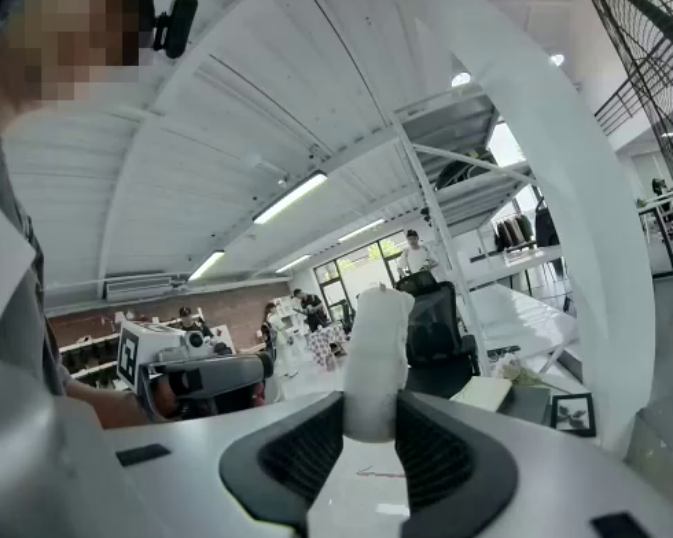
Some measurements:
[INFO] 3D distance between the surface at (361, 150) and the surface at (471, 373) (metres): 2.5
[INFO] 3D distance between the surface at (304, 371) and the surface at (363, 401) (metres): 4.4
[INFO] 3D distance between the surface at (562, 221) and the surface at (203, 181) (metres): 3.0
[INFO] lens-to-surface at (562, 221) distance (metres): 0.5
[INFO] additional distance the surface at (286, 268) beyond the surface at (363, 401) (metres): 5.2
